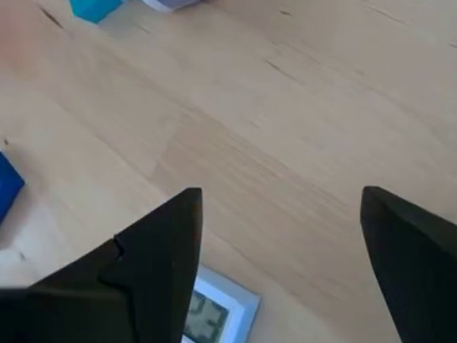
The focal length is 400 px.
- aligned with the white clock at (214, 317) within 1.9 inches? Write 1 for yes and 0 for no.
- 0
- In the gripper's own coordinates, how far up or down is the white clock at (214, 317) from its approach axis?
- 3.2 inches down
